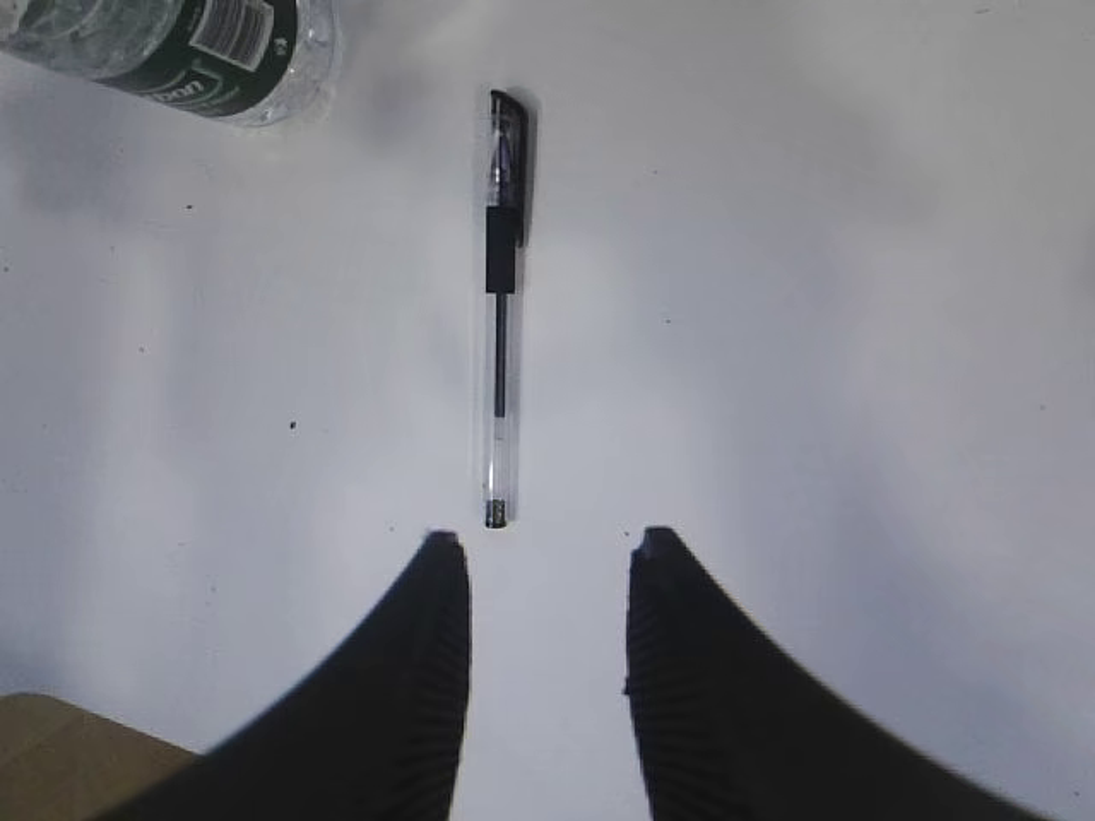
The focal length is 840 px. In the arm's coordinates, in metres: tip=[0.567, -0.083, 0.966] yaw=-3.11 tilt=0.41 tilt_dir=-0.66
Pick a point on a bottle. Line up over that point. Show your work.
Bottle: pixel (233, 60)
Going straight down, the gripper lands at: (694, 371)
Error right in the image: about -0.140 m
Error up in the image: about 0.098 m
Image right, in the arm's axes = (cos(yaw), sin(yaw)) = (cos(-3.11), sin(-3.11)) = (-1.000, -0.032)
Image up, in the arm's axes = (-sin(yaw), cos(yaw)) = (0.032, -1.000)
Move = error right * image right + error up * image up = -0.140 * (-1.000, -0.032) + 0.098 * (0.032, -1.000) = (0.143, -0.094) m
Goal = tip + move = (0.567, -0.083) + (0.143, -0.094) = (0.710, -0.177) m
Length of the move = sqrt(0.143^2 + (-0.094)^2) = 0.171 m
Lined up before the move (within 0.02 m)? 0.171 >= 0.02, so no
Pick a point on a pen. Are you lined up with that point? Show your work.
Pen: pixel (507, 115)
Going straight down, the gripper lands at: (694, 371)
Error right in the image: about -0.066 m
Error up in the image: about 0.085 m
Image right, in the arm's axes = (cos(yaw), sin(yaw)) = (cos(-3.11), sin(-3.11)) = (-1.000, -0.032)
Image up, in the arm's axes = (-sin(yaw), cos(yaw)) = (0.032, -1.000)
Move = error right * image right + error up * image up = -0.066 * (-1.000, -0.032) + 0.085 * (0.032, -1.000) = (0.069, -0.083) m
Goal = tip + move = (0.567, -0.083) + (0.069, -0.083) = (0.636, -0.166) m
Length of the move = sqrt(0.069^2 + (-0.083)^2) = 0.108 m
Lined up (within 0.02 m)? 0.108 >= 0.02, so no
